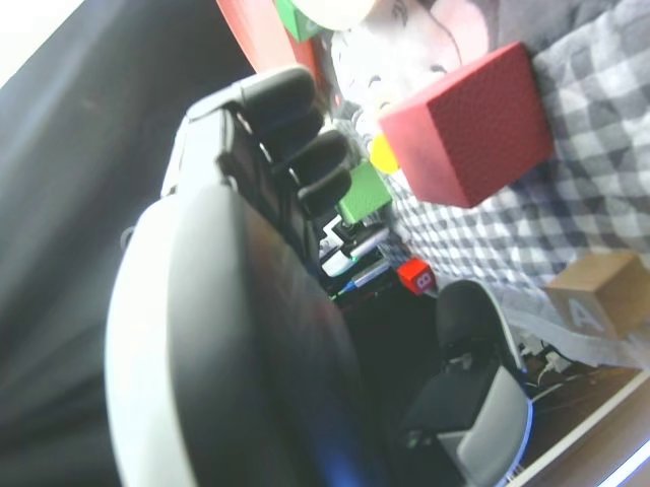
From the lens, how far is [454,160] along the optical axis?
123mm

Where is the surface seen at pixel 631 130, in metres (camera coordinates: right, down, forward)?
(0.091, -0.045, 0.103)

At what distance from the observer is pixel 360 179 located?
1.157 ft

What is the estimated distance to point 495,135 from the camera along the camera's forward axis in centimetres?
12.4

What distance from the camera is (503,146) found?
126 millimetres

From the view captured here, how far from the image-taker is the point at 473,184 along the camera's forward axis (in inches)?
5.02

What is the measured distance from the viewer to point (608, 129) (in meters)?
0.109

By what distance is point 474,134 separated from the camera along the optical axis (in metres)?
0.121

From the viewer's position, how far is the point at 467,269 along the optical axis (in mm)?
299

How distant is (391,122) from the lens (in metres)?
0.142
